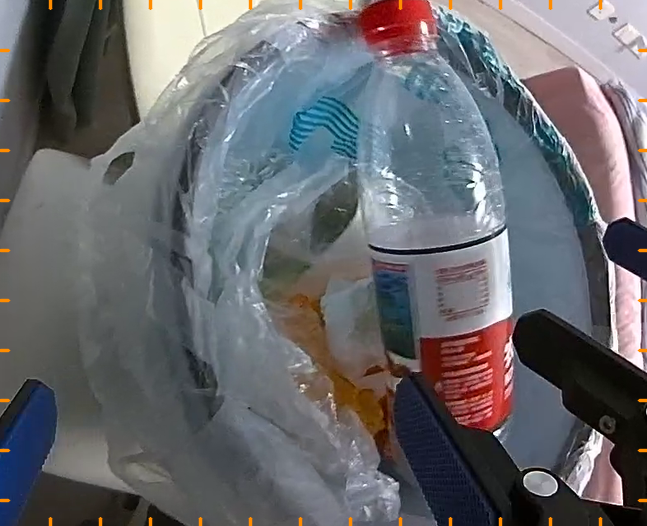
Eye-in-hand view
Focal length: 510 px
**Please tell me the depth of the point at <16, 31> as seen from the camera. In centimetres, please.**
44.3

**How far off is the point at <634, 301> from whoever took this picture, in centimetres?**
70.3

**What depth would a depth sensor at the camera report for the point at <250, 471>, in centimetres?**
13.5

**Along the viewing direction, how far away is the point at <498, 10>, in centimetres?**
161.7

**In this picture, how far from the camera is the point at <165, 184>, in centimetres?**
14.4

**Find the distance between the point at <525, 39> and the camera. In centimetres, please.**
167.8

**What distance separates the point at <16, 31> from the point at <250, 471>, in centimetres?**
54.2

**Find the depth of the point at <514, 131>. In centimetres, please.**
26.3

